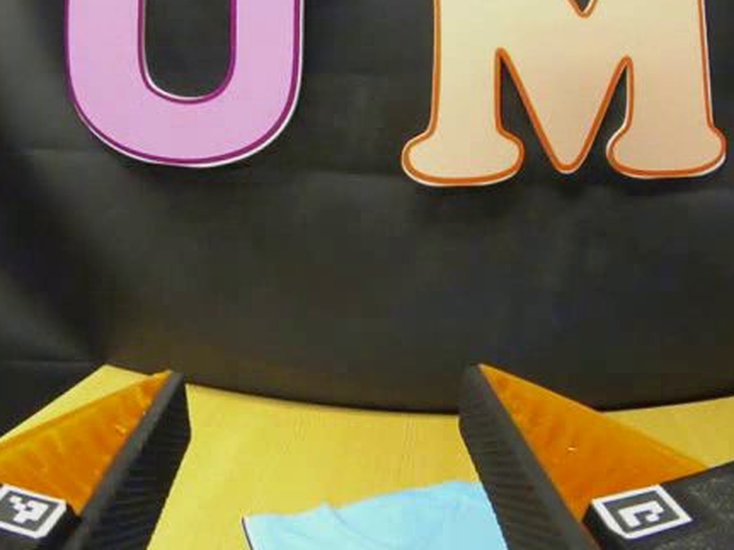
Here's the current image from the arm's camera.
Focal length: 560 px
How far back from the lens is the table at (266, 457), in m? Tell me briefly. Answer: Looking through the camera, the table at (266, 457) is about 0.523 m away.
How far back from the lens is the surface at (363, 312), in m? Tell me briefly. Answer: Looking through the camera, the surface at (363, 312) is about 0.556 m away.
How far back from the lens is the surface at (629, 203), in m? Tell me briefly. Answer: Looking through the camera, the surface at (629, 203) is about 0.489 m away.
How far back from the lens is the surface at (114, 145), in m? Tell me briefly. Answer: Looking through the camera, the surface at (114, 145) is about 0.490 m away.
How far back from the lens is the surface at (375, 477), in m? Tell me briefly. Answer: Looking through the camera, the surface at (375, 477) is about 0.501 m away.
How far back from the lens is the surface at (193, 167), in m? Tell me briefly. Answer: Looking through the camera, the surface at (193, 167) is about 0.495 m away.
